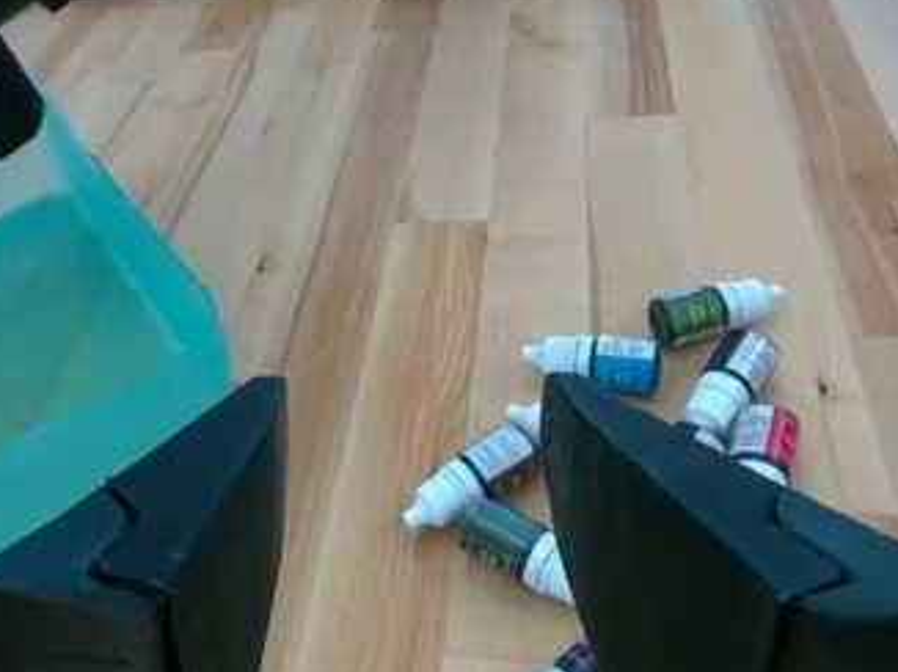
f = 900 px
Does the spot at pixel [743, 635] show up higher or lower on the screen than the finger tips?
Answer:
lower
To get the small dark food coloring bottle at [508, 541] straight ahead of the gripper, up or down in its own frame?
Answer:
down
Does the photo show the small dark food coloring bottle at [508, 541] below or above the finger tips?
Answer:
below
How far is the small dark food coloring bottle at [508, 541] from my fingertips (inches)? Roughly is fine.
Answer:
roughly 7 in
